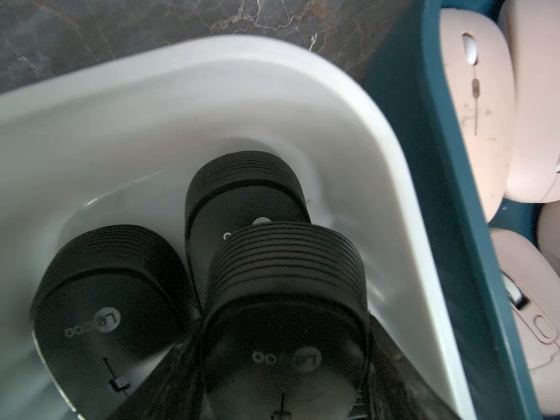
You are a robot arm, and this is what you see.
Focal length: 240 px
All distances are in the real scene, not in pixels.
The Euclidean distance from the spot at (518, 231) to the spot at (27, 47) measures 281 millimetres.
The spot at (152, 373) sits 72 millimetres from the camera.
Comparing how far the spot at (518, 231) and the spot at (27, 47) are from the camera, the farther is the spot at (518, 231).
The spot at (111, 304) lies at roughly 92 millimetres from the camera.
